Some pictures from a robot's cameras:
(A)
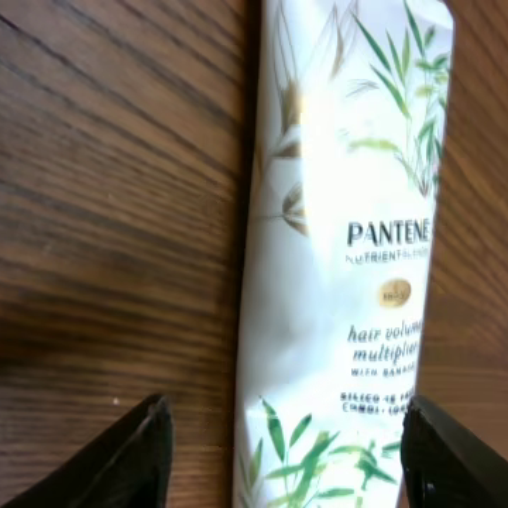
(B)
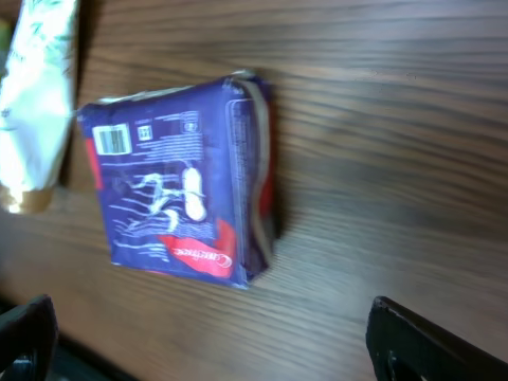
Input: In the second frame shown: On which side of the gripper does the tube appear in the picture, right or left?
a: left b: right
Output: a
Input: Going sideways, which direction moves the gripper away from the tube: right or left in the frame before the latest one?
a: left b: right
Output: a
